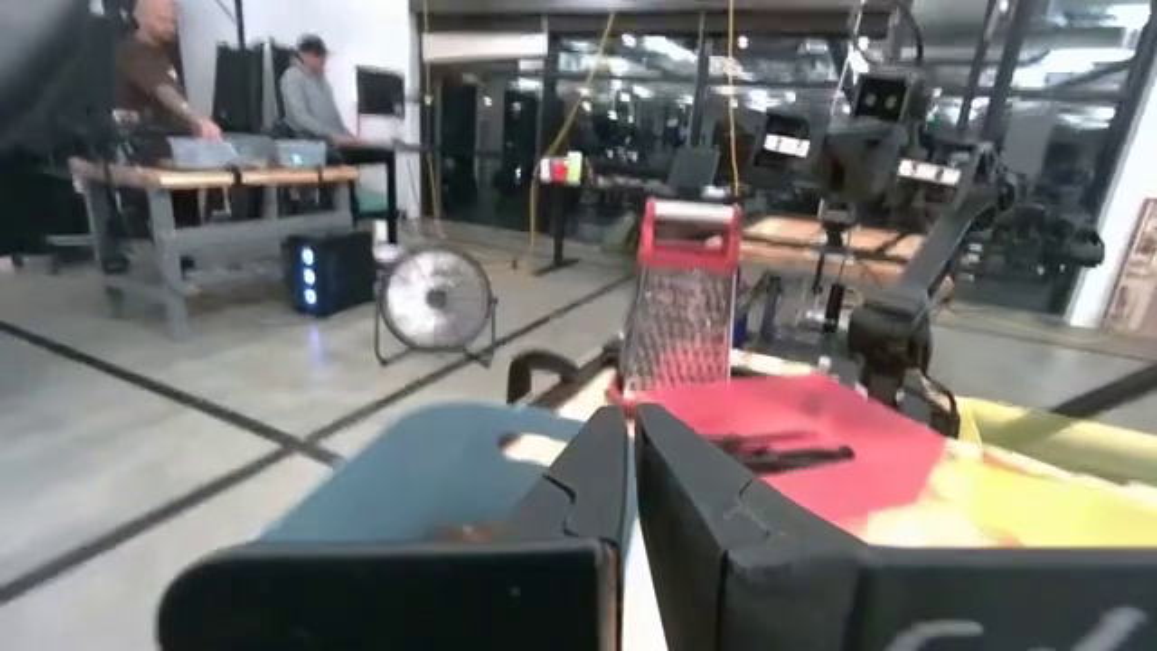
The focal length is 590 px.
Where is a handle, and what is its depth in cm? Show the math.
Position in the image: (673, 254)
Opposite edges: (640, 231), (739, 240)
Apparent span = sqrt((739 - 640)^2 + (240 - 231)^2) = 99 px
Actual span ≈ 11.4 cm
Distance = focal length * actual span / apparent span = 590 * 11.4 / 99 = 67.9 cm
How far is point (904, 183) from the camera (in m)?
0.521
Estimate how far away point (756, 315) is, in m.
3.296
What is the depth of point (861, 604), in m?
0.037
